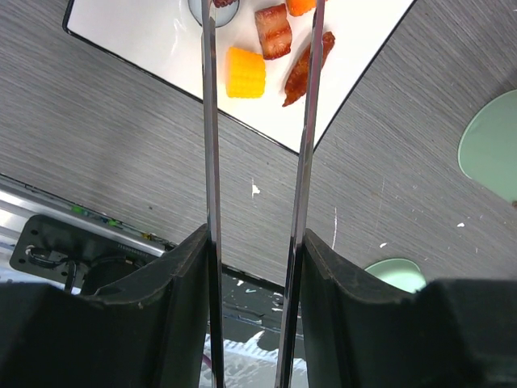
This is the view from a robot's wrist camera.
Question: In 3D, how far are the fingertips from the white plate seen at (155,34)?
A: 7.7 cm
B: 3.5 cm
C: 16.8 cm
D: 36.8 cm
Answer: C

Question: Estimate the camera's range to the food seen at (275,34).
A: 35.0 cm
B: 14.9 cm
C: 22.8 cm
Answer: C

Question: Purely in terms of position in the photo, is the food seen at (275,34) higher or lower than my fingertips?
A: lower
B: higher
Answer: B

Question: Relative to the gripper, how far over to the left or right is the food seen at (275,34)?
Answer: right 1.4 cm

